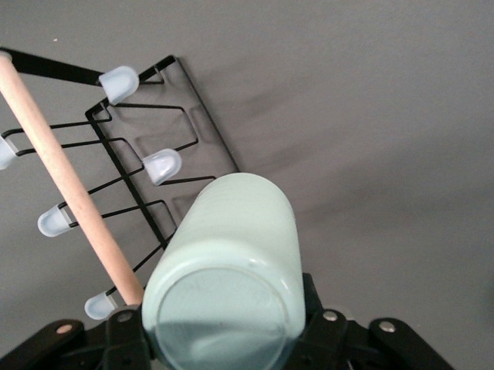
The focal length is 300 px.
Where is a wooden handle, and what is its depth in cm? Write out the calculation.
Pixel: (70, 181)
Edges: (56, 185), (76, 174)
Size in the image = √((76 − 56)² + (185 − 174)²) = 23 px
True size ≈ 1.3 cm
Depth = focal length × true size ÷ size in the image = 300 × 1.3 ÷ 23 = 17.0 cm
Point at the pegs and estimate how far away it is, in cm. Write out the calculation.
Pixel: (159, 166)
Edges: (147, 173), (180, 157)
Size in the image = √((180 − 147)² + (173 − 157)²) = 37 px
True size ≈ 2.6 cm
Depth = focal length × true size ÷ size in the image = 300 × 2.6 ÷ 37 = 21.1 cm
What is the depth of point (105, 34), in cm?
34.0
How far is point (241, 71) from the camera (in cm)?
33.2
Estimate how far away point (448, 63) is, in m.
0.31
